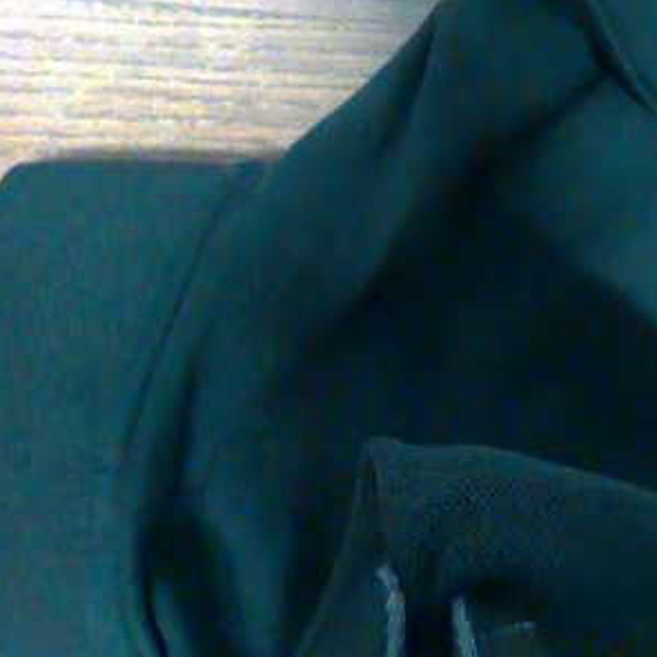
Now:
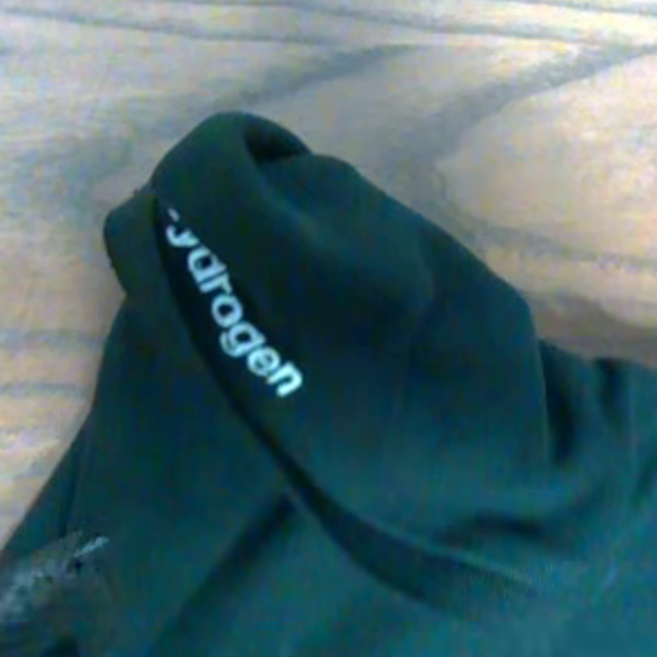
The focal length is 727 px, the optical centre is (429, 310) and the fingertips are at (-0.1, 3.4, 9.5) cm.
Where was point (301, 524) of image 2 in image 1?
[609, 94]
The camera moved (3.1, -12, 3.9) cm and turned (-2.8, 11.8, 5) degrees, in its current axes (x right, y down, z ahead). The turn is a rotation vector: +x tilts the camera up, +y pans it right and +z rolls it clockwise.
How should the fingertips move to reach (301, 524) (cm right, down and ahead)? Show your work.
Match in image 1: (609, 94)
Lens distortion: small
Corrected for the turn = (609, 94) rotated by (2.8, -11.8, -5) degrees = (437, 53)
Disparity in y = 53 − 524 = -471 px
Pixels from centre = 53 − 310 = -257 px
Depth = (focal length × move down − pixels from centre × move ahead) / disparity = (727 × (-12) − (-257) × 3.9) / (-471) = (-8724 − (-1002.3)) / (-471) = -7721.7 / (-471) = 16.4 cm
Right of the camera = (x − centre x) × depth / focal length = (301 − 429) × 16.4 / 727 = -2.9 cm
Down from the camera = (y − centre y) × depth / focal length = (524 − 310) × 16.4 / 727 = 4.8 cm
Offset = (right, down, depth) − fingertips = (-2.9, 4.8, 16.4) − (-0.1, 3.4, 9.5) = (-2.8, 1.4, 6.9) cm
Between the fingers? no
